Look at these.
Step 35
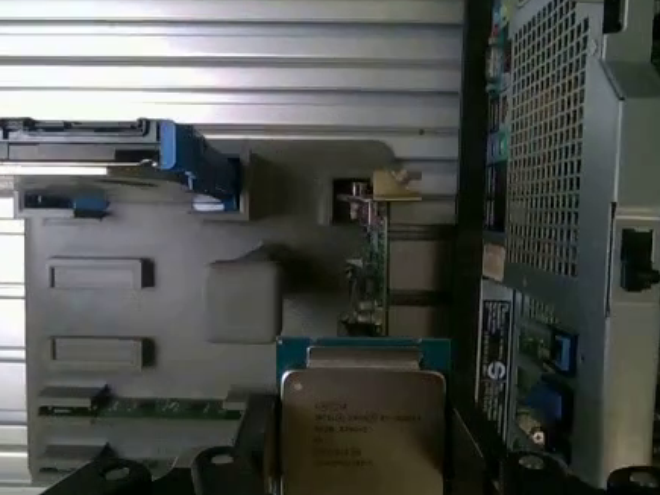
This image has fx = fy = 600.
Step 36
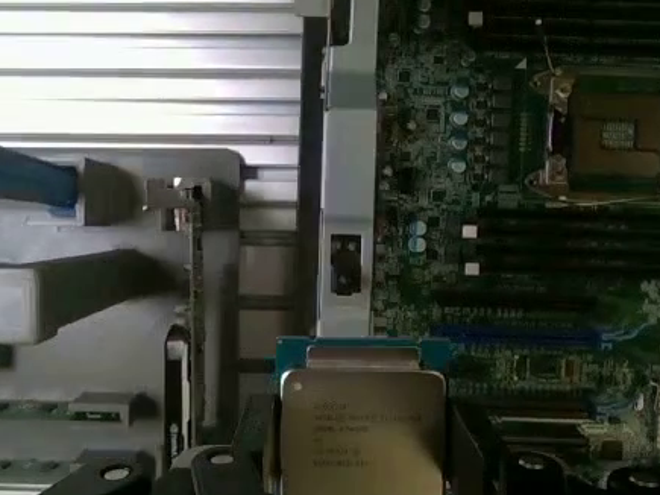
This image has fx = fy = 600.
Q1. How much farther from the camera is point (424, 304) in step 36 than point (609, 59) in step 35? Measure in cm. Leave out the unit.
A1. 15.1

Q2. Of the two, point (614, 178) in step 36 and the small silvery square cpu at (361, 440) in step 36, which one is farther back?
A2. point (614, 178) in step 36

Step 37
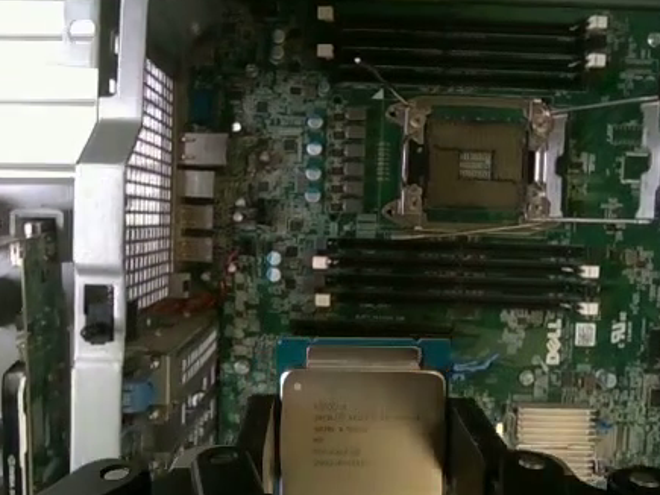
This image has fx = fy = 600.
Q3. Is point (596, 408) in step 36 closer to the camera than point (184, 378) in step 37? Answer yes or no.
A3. no

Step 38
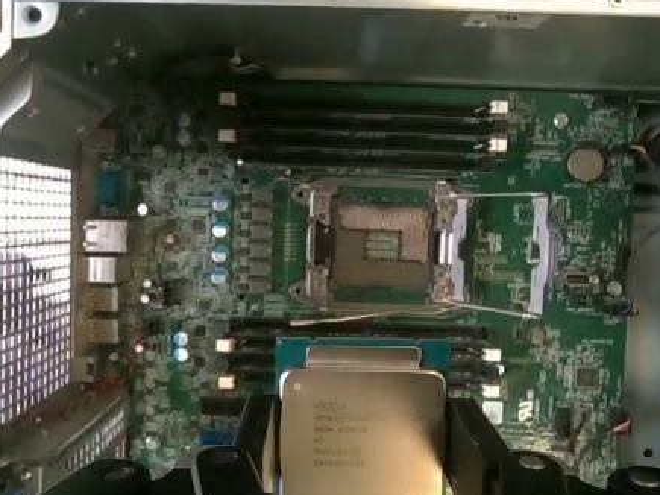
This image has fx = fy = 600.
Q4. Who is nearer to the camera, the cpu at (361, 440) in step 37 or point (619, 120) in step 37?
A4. cpu at (361, 440) in step 37

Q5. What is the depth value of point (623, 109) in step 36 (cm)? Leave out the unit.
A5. 34.4

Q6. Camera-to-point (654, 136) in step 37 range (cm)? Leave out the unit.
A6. 29.1

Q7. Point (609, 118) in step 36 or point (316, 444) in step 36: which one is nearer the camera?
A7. point (316, 444) in step 36

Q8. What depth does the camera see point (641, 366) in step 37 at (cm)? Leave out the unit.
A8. 35.3

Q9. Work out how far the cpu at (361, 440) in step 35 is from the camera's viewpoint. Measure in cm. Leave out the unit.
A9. 14.1

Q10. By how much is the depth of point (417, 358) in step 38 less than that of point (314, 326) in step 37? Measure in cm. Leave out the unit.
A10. 20.1

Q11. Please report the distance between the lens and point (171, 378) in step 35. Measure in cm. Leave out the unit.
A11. 35.2

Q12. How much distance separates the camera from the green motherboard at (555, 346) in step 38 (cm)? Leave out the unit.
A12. 35.3

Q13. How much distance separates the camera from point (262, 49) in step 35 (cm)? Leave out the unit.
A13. 34.9

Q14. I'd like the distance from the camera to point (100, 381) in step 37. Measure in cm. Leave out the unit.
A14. 19.6

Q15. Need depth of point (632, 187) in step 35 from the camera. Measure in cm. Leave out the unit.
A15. 18.6

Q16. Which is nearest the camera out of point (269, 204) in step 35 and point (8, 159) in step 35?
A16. point (8, 159) in step 35

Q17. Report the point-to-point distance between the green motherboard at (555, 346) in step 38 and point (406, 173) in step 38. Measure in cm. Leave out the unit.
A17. 13.4

